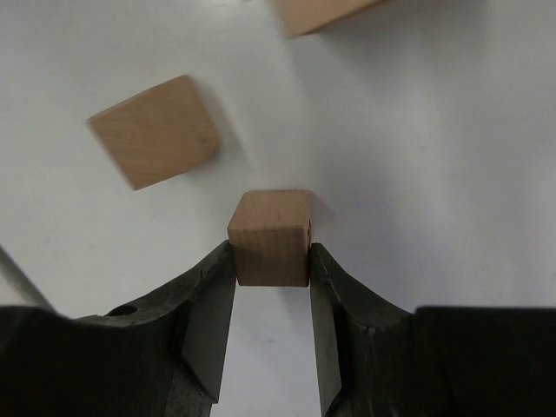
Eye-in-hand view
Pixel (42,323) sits 0.037 meters from the camera.
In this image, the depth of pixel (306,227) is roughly 0.128 meters.
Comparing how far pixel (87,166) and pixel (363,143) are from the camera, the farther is pixel (87,166).
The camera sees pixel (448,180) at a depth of 0.139 meters.
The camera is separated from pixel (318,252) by 0.126 meters.
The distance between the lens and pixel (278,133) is 0.140 meters.
